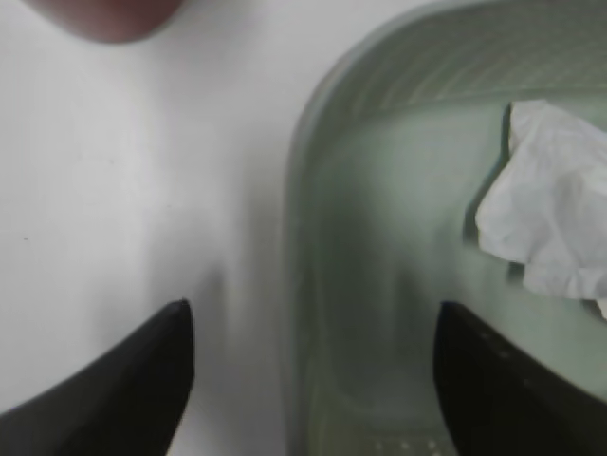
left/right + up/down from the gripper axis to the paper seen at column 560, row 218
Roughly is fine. 8 centimeters to the right; 2 centimeters up
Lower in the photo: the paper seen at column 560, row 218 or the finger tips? the finger tips
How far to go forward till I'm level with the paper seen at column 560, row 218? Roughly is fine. 4 centimeters
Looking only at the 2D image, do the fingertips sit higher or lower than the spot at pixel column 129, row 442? higher
